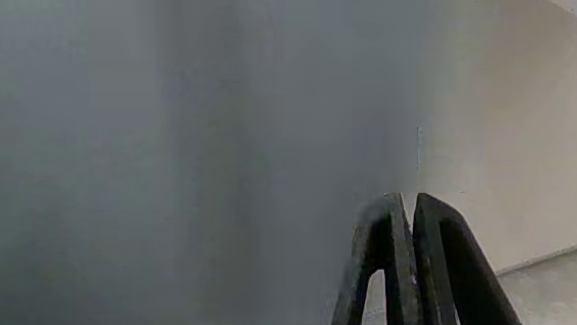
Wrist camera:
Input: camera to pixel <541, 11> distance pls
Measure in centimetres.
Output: 93.8 centimetres
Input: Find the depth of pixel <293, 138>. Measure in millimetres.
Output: 792 millimetres
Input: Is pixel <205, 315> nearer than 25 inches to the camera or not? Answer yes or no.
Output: No
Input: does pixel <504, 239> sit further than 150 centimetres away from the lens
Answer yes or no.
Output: No
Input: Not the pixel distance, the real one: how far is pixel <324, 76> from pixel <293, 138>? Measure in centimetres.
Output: 8.2 centimetres
